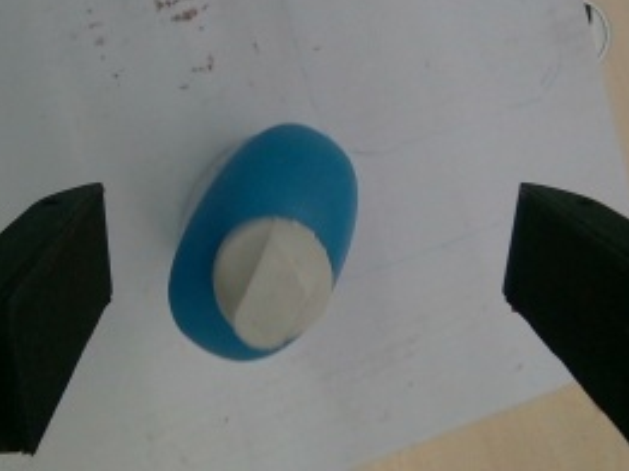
Would you mind estimating how wide the white cap is? Roughly is fine. Write numbers in words.

three centimetres

I'd like the distance from the camera to the white cap. Roughly is fine. Write numbers in words.

fourteen centimetres

